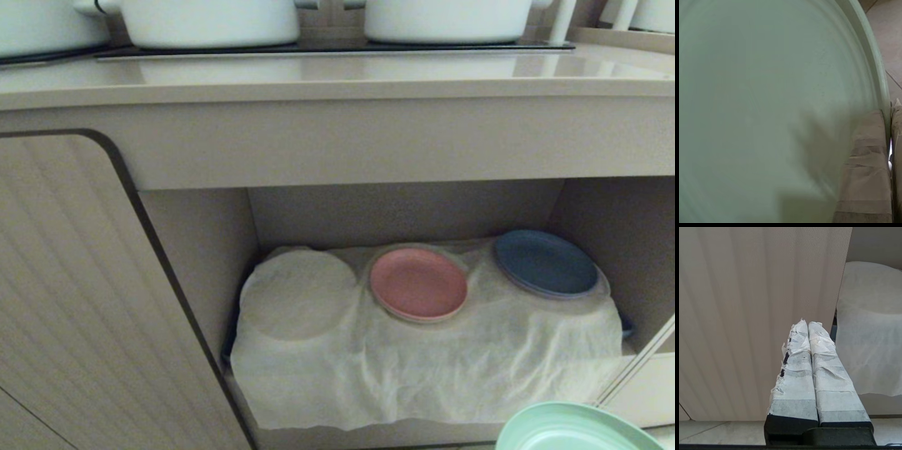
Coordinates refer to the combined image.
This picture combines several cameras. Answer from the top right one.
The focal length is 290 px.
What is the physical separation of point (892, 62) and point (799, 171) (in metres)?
0.551

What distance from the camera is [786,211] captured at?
0.656ft

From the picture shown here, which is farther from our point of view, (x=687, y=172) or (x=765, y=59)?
(x=687, y=172)

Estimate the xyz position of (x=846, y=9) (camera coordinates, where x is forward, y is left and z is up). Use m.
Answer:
(0.152, -0.029, 0.052)

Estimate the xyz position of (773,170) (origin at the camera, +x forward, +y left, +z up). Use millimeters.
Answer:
(206, 11, -40)

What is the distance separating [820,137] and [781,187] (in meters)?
0.047

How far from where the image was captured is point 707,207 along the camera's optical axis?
0.223m

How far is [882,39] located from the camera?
26.77 inches

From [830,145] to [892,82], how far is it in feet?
1.805

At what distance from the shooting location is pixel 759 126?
0.209 meters

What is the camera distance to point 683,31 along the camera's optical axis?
0.216 metres

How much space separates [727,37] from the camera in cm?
20.7

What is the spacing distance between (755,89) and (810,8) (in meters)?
0.065

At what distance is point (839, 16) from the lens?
160mm

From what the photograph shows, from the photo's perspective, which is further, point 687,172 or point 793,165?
point 687,172

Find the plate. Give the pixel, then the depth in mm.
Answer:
[744,126], 215 mm

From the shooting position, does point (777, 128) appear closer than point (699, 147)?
Yes

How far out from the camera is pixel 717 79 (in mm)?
218
